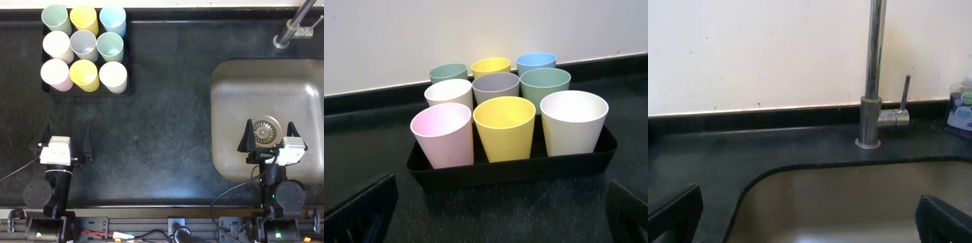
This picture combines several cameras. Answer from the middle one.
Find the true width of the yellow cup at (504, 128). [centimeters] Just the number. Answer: 6.5
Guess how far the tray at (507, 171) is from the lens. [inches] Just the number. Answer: 10.5
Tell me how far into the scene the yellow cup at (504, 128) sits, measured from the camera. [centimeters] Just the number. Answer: 23.6
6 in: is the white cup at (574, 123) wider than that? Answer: no
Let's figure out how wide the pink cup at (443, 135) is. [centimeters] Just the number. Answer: 6.6
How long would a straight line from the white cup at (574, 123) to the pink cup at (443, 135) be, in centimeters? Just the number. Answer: 14.1
